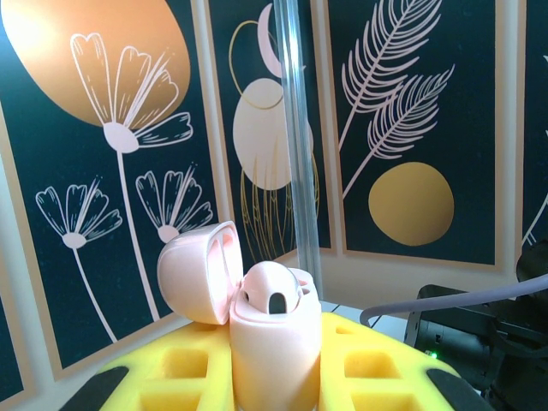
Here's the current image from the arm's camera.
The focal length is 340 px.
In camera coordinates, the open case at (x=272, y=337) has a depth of 6.6 cm.
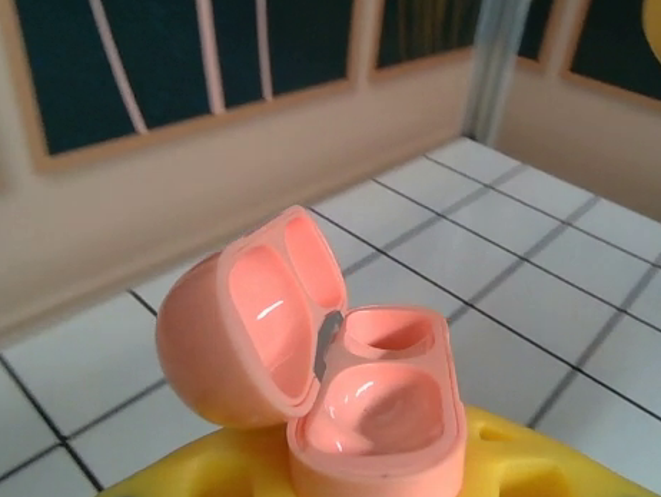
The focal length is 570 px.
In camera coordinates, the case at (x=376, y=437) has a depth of 7.1 cm.
